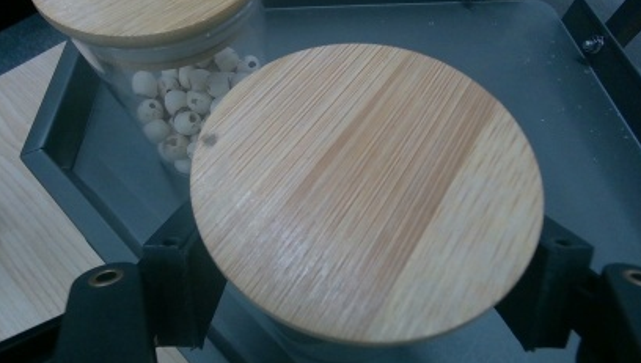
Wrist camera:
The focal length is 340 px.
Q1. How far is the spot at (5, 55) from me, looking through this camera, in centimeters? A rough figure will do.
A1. about 121 cm

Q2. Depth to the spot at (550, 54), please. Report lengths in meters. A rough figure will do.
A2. about 0.20 m

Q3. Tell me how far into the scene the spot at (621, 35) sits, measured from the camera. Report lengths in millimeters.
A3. about 184 mm

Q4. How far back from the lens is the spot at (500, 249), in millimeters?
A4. about 47 mm

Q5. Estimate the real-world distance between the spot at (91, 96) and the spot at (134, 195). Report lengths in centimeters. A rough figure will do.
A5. about 7 cm

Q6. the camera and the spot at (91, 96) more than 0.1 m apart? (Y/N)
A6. Y

